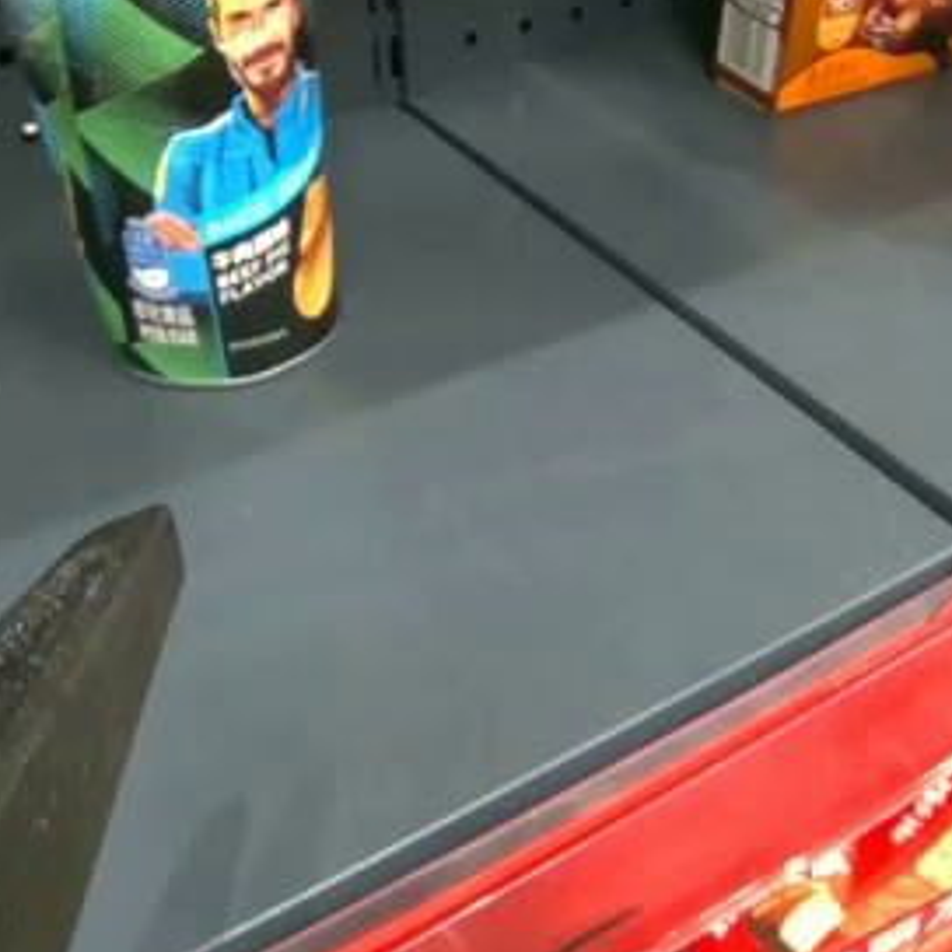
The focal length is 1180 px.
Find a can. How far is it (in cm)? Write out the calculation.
Position in the image: (187, 113)
Edge pixels: (66, 188), (325, 166)
Apparent size = sqrt((325 - 66)^2 + (188 - 166)^2) = 260 px
True size ≈ 6.0 cm
Depth = focal length * true size / apparent size = 1180 * 6.0 / 260 = 27.2 cm
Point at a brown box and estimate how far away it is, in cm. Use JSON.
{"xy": [824, 36], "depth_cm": 40.6}
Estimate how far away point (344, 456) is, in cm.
28.8
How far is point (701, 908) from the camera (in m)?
0.241
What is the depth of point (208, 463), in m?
0.286
